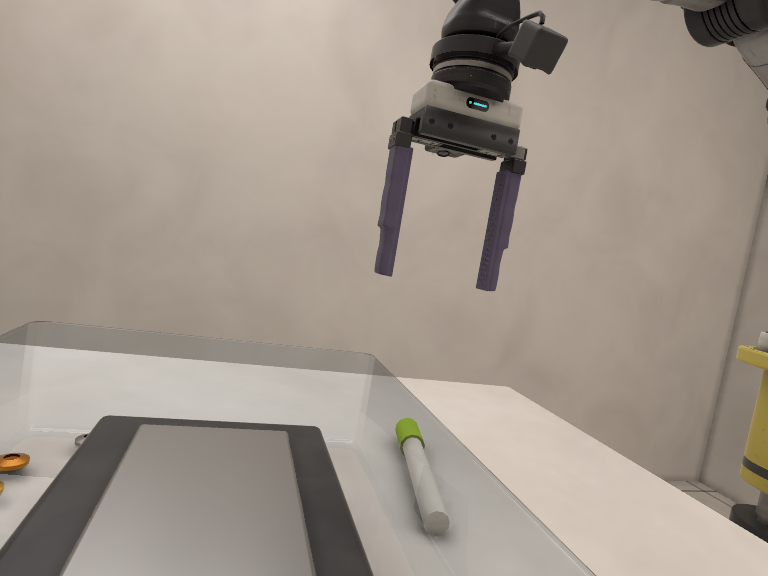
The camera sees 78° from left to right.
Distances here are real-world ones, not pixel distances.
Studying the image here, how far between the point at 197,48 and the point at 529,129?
4.293 feet

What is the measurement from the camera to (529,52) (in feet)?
0.963

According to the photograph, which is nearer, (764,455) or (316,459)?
(316,459)

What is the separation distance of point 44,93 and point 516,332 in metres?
1.940

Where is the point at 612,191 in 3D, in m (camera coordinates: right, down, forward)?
(1.032, -0.436, 2.147)

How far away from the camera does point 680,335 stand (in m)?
2.361

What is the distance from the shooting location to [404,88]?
1.827 metres

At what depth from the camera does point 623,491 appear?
495mm

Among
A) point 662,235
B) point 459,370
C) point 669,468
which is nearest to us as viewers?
point 459,370

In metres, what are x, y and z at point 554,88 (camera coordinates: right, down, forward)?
(0.718, -0.841, 2.004)

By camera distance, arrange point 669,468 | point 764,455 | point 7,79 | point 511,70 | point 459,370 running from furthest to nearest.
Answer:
point 669,468 → point 459,370 → point 7,79 → point 764,455 → point 511,70

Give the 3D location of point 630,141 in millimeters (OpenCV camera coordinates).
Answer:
(1110, -660, 2142)

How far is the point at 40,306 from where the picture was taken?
5.169ft

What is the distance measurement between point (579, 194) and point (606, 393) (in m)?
0.956

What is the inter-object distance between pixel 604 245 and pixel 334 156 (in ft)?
4.226

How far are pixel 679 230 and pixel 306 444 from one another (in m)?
2.463

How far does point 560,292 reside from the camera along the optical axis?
2135mm

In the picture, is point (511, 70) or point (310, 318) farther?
point (310, 318)

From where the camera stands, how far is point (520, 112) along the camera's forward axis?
0.371 metres

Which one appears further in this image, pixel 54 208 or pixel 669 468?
pixel 669 468

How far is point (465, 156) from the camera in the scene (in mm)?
1930

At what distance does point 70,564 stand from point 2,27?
187.9cm

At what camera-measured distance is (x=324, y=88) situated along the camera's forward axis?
1744mm
